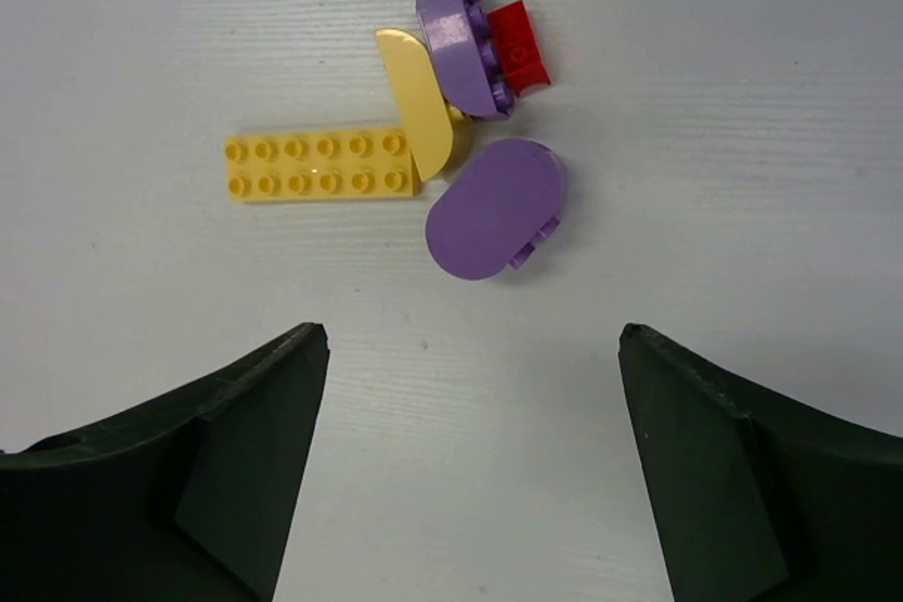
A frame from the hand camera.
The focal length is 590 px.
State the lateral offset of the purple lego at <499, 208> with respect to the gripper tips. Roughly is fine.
right by 1 centimetre
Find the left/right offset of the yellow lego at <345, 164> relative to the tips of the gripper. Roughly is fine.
left by 6 centimetres
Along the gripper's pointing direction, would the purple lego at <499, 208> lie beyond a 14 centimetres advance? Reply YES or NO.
NO
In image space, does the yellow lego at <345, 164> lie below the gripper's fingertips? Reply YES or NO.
NO
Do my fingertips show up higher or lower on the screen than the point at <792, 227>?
lower
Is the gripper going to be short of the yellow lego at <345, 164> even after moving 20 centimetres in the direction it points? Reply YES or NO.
NO
